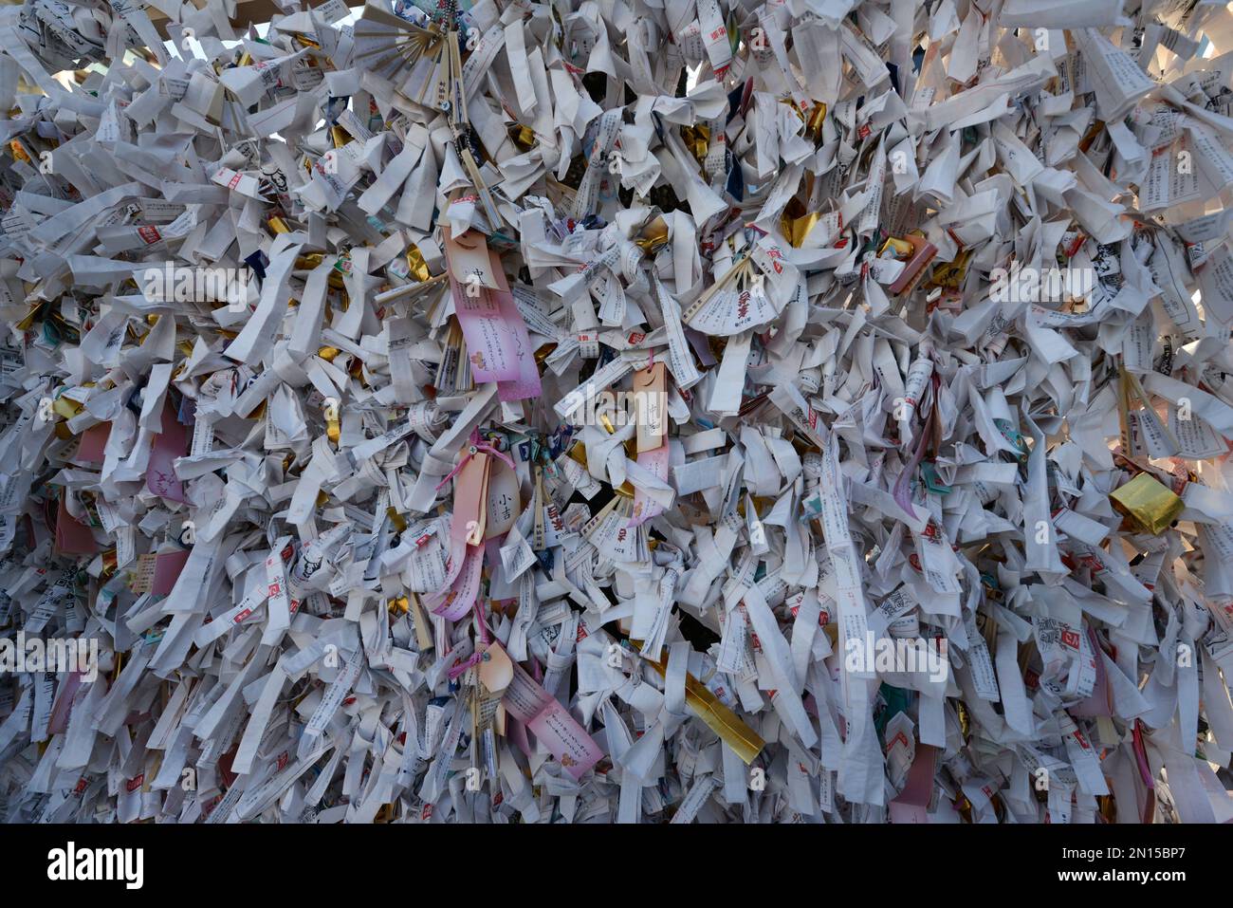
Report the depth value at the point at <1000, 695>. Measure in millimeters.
835 millimeters
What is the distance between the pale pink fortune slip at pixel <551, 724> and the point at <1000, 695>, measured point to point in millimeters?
451 millimeters
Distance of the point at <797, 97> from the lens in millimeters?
812 millimeters
